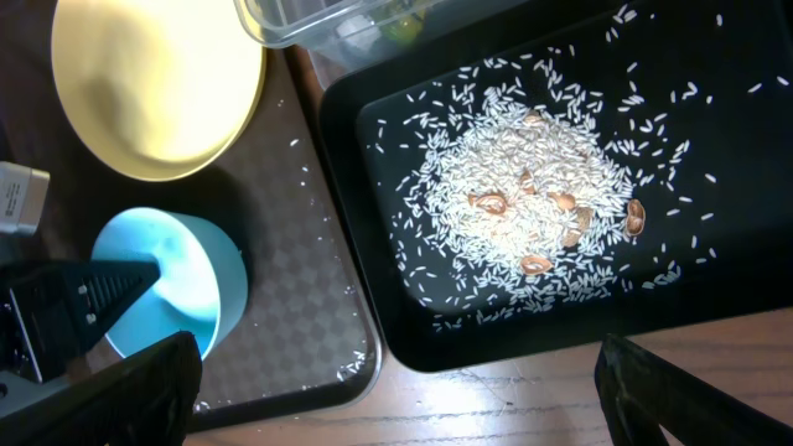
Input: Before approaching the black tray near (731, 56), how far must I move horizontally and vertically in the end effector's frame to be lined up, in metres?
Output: 0.185 metres right, then 0.063 metres up
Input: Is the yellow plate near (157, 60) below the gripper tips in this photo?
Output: no
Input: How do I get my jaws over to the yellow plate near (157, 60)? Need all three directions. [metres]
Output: 0.184 metres left, then 0.057 metres up, then 0.259 metres forward
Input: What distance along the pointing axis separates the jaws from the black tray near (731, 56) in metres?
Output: 0.166 metres
